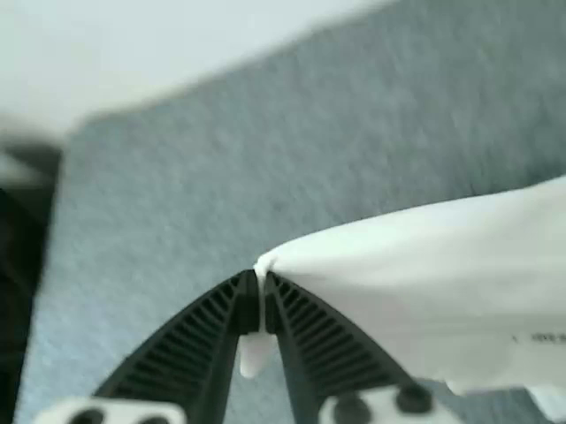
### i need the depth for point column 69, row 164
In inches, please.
about 21.8in

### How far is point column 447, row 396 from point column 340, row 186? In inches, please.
about 7.2in

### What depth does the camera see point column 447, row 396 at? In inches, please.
about 10.4in

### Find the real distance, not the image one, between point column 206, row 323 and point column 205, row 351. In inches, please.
about 0.5in

